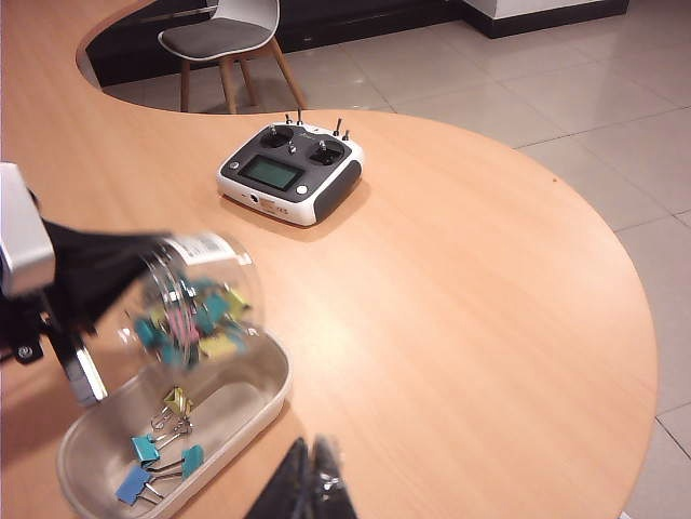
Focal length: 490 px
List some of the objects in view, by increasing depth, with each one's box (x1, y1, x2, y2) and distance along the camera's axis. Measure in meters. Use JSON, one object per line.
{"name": "binder clip", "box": [195, 293, 230, 335], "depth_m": 0.329}
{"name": "binder clip", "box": [199, 332, 246, 359], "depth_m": 0.333}
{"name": "binder clip", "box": [225, 285, 250, 322], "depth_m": 0.337}
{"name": "binder clip", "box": [116, 444, 204, 506], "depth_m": 0.388}
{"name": "binder clip", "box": [132, 418, 192, 467], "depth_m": 0.408}
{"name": "binder clip", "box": [151, 386, 194, 430], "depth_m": 0.437}
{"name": "beige oval tray", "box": [57, 333, 292, 519], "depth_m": 0.451}
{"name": "white remote controller", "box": [217, 110, 364, 226], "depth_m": 0.637}
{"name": "gray chair", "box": [159, 0, 307, 114], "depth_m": 2.087}

